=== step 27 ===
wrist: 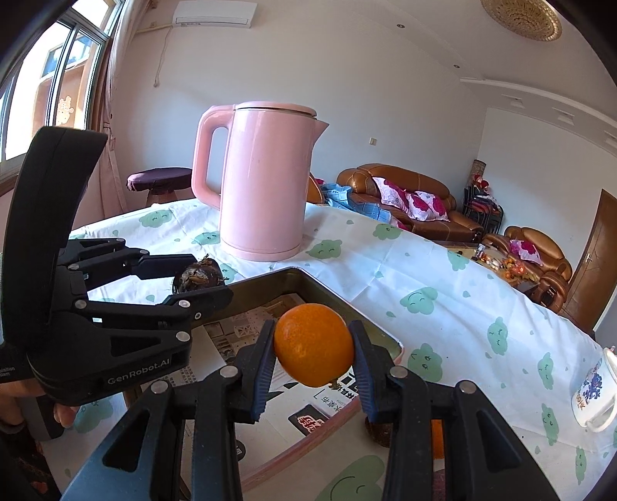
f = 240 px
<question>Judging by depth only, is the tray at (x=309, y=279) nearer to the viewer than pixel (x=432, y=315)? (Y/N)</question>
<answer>Y.</answer>
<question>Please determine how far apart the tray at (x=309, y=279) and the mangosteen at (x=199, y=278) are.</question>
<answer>4.8 inches.</answer>
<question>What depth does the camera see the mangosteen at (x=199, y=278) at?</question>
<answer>6.1 inches.</answer>
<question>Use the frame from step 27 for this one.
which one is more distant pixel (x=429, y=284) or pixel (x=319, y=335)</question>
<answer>Pixel (x=429, y=284).</answer>
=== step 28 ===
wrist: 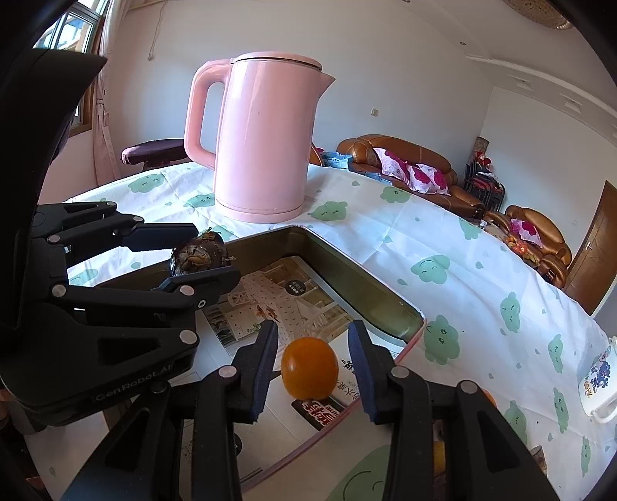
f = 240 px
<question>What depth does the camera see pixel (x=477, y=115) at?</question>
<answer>108.8 inches.</answer>
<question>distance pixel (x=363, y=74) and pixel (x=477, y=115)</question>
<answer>99.7 inches.</answer>
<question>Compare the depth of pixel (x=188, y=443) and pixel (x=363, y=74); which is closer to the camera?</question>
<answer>Pixel (x=188, y=443).</answer>
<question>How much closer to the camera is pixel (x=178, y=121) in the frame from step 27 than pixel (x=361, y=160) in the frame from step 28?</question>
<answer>21.4 inches.</answer>
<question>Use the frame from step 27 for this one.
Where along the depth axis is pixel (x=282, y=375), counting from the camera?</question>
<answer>7.3 inches.</answer>
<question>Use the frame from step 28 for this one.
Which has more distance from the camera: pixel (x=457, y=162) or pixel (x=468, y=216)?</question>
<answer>Pixel (x=457, y=162).</answer>
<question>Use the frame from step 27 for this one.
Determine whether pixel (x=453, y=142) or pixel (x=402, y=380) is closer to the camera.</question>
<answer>Pixel (x=402, y=380).</answer>
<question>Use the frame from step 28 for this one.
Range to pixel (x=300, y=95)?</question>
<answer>9.0 inches.</answer>
